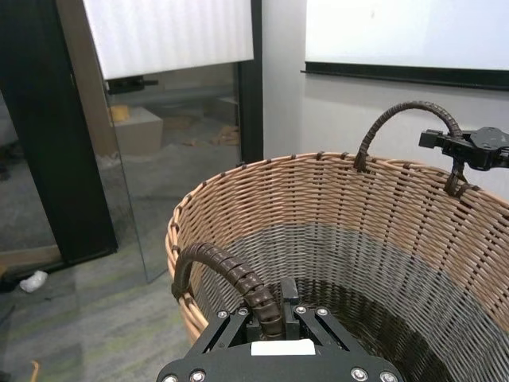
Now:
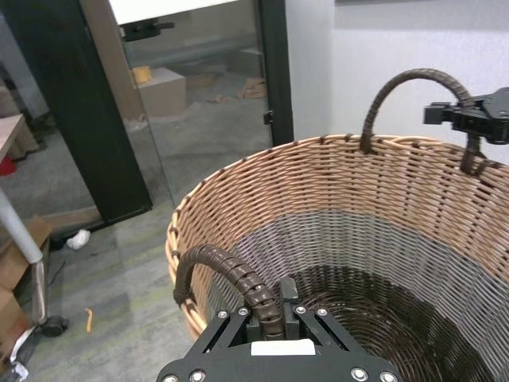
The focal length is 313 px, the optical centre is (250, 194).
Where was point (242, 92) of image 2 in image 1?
[216, 141]
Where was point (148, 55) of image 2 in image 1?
[128, 103]
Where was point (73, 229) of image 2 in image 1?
[29, 270]
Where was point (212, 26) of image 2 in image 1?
[192, 80]
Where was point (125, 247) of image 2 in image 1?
[84, 291]
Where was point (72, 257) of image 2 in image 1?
[24, 301]
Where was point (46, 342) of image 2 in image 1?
out of view
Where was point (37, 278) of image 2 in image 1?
out of view
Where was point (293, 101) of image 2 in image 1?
[265, 151]
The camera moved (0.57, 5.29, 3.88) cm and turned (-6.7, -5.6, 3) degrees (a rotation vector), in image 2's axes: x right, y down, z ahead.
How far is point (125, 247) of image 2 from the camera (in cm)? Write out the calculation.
In image 1: (84, 291)
Lens distortion: small
Without the rotation = (84, 291) rotated by (6.7, 5.6, -3) degrees = (129, 256)
Shift in y = 256 − 247 = 9 px, too small to triangulate
Depth ≈ 164.8 cm
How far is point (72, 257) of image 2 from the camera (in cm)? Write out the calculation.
In image 1: (24, 301)
Lens distortion: small
Without the rotation = (24, 301) rotated by (6.7, 5.6, -3) degrees = (78, 266)
Shift in y = 266 − 257 = 9 px, too small to triangulate
Depth ≈ 162.8 cm
